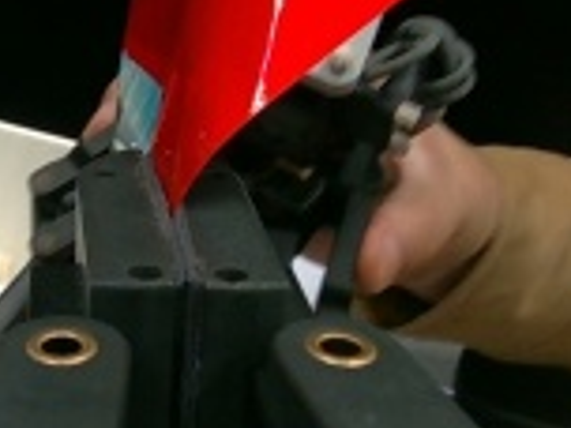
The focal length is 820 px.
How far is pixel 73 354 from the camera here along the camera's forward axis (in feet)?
0.252

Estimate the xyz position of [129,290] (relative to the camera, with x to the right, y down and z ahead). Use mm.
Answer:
(-17, 8, 86)

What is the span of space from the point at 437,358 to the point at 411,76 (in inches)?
11.26

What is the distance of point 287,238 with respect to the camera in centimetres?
24.2

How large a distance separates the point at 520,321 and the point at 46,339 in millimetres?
303

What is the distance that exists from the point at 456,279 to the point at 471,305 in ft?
0.043

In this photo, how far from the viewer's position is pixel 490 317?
35.2 cm

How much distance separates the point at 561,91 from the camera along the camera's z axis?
848mm

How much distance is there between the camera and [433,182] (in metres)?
0.298

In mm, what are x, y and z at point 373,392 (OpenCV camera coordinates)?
(7, 16, 74)

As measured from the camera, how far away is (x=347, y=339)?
0.083m

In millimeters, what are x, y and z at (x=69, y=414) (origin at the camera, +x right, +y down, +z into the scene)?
(-18, 17, 66)

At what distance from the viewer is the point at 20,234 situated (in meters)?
0.407

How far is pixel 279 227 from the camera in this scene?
9.68 inches

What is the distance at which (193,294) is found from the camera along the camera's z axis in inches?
3.48

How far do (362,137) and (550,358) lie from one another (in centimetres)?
19.1
